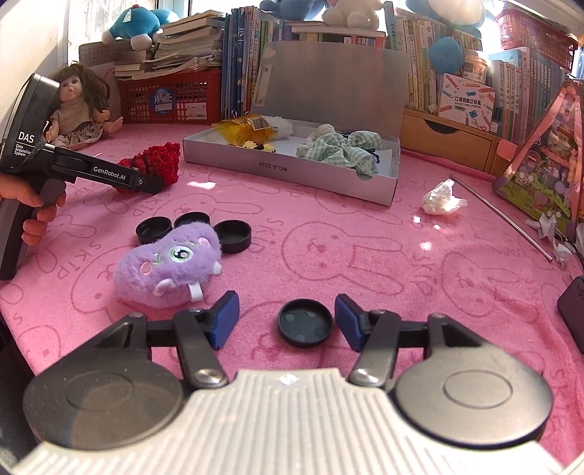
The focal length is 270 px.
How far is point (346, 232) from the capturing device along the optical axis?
0.25m

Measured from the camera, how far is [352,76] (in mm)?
464

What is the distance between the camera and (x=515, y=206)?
0.35 m

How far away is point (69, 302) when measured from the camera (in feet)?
0.49

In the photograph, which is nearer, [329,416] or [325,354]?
[329,416]

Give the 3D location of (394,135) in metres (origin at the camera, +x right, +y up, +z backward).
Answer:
(0.196, 0.180, -0.458)

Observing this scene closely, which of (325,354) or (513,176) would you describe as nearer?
(325,354)

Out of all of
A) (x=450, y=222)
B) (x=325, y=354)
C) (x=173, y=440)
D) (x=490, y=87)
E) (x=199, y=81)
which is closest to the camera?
(x=173, y=440)

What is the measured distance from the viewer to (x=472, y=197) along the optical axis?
0.35 metres

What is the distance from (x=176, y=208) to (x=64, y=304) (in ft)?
0.50

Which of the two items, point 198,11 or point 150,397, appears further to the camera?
point 198,11

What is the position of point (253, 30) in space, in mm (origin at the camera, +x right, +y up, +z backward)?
(-79, 448, -479)

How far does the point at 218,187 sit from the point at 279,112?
0.992 ft

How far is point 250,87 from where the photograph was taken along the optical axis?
555 millimetres

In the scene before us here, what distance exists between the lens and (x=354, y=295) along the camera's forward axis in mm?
184

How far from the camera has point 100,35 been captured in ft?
1.60

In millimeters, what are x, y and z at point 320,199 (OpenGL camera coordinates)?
(35, 36, -297)

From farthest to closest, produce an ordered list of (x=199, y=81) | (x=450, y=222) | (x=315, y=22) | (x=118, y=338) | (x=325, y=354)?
1. (x=199, y=81)
2. (x=315, y=22)
3. (x=450, y=222)
4. (x=325, y=354)
5. (x=118, y=338)

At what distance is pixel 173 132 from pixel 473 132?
64.3 centimetres

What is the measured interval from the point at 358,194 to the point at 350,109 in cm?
26.8

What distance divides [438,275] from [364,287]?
7.1 centimetres

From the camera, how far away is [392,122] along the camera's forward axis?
1.491 feet

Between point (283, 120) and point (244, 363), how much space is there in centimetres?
44.7
